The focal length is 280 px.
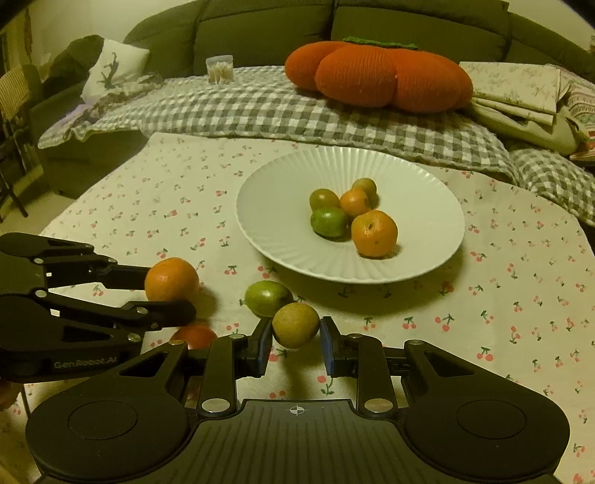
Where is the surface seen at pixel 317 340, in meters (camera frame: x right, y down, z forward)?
(0.014, 0.058, 0.187)

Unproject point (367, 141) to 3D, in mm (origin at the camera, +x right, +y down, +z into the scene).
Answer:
(103, -170, 375)

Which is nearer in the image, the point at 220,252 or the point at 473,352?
the point at 473,352

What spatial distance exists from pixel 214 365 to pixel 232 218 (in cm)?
22.6

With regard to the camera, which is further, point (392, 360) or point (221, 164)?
point (221, 164)

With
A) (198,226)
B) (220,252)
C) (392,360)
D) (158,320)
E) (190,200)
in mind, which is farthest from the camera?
(190,200)

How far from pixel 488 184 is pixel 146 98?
91.2cm

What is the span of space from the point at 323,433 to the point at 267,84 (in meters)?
0.603

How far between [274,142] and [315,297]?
300mm

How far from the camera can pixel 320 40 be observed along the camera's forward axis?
728 millimetres

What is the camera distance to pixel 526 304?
7.53 inches

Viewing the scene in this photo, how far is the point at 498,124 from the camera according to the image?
409mm

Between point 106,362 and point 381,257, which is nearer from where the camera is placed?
point 106,362

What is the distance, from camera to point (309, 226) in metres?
0.262

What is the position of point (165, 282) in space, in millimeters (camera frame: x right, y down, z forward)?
(-90, 17, 172)

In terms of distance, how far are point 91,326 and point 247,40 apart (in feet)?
3.521

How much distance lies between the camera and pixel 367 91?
35.0cm

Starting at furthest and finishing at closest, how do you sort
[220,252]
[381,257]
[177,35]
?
[177,35], [220,252], [381,257]

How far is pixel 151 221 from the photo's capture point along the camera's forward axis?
0.972 feet

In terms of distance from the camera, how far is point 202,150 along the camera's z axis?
432 mm

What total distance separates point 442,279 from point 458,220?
0.054 meters

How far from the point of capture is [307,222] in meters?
0.268

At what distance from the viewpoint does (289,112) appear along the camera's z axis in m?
0.415
